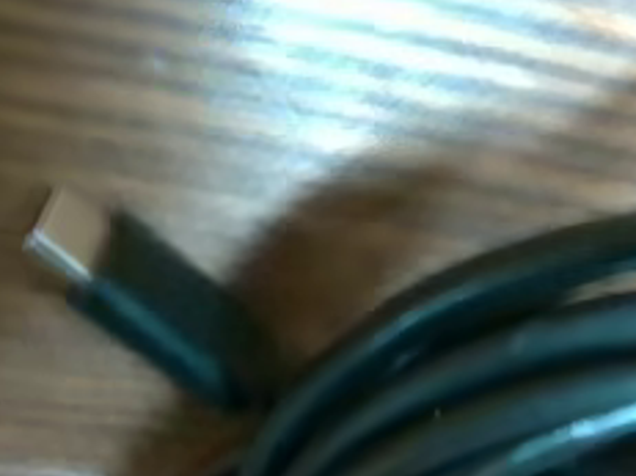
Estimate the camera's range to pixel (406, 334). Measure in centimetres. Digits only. 9.7
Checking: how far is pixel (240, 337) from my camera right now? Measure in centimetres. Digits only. 9.8
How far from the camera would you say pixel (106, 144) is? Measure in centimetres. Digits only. 9.2
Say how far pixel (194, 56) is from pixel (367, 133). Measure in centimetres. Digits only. 2.0
